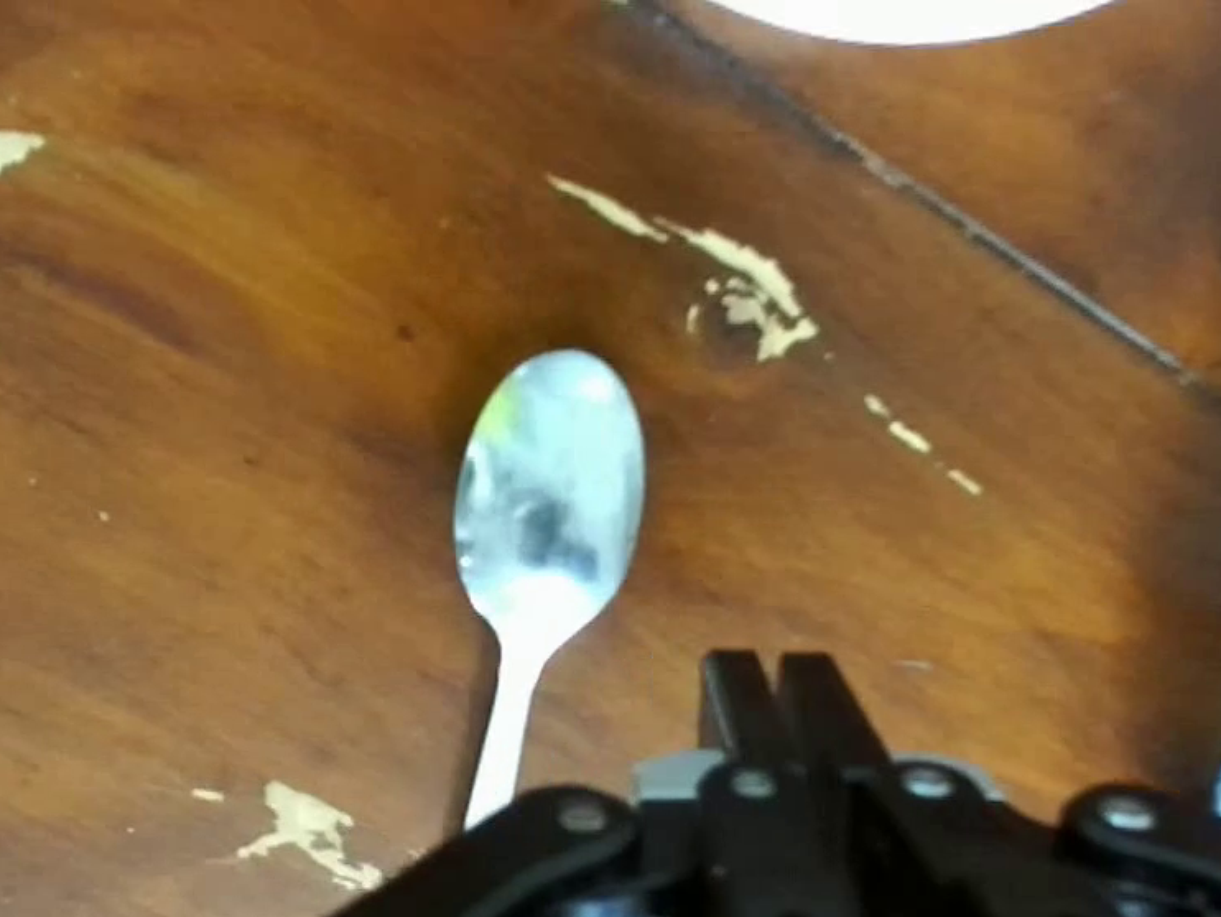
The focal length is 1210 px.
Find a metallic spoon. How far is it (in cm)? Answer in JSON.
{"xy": [550, 488], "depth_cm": 19.6}
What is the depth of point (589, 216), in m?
0.194
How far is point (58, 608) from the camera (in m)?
0.208
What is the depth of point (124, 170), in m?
0.187
